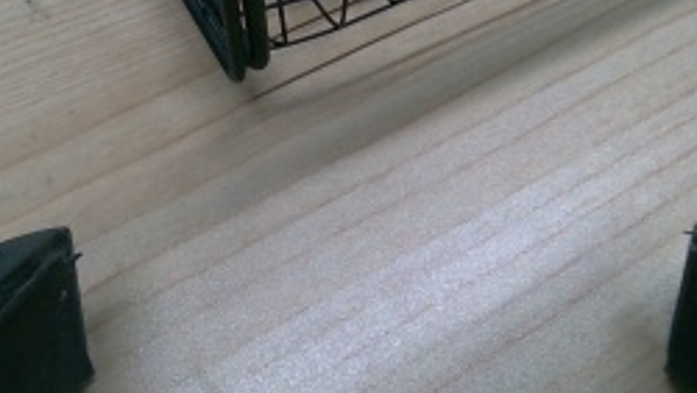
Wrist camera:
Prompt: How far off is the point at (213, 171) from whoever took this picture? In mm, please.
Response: 112 millimeters

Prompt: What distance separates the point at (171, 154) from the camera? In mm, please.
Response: 114 millimeters

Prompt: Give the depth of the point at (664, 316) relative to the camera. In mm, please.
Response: 104 millimeters

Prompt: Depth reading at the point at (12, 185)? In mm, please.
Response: 109 millimeters

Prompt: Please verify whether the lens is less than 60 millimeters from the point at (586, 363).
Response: no

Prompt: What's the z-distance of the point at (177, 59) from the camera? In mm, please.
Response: 125 millimeters

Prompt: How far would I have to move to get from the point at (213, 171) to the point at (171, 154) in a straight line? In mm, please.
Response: 9 millimeters

